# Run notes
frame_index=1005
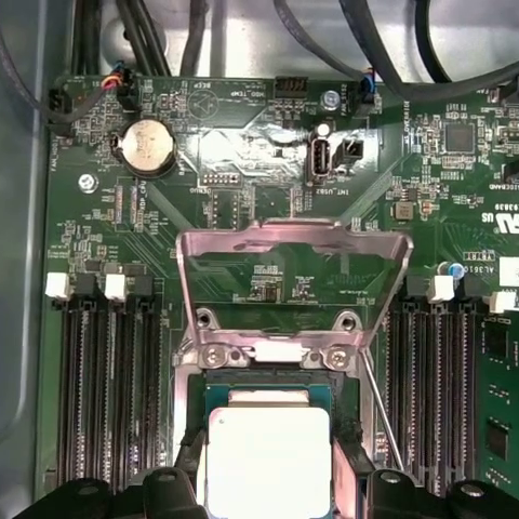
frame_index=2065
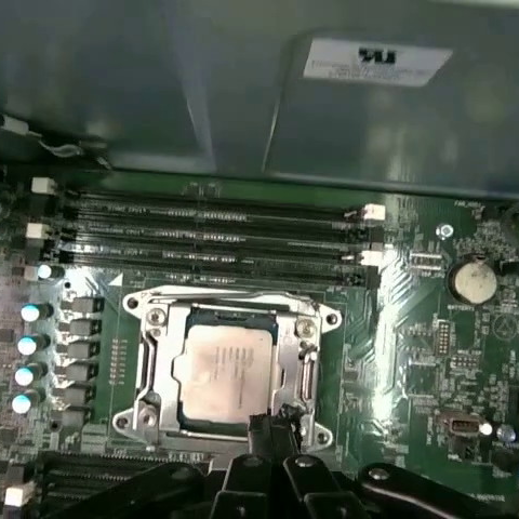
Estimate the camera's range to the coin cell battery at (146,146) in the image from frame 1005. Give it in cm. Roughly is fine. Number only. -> 16
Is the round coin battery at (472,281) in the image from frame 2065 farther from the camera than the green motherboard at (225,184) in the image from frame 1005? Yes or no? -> Yes.
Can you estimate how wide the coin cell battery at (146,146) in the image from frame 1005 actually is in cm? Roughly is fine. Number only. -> 2
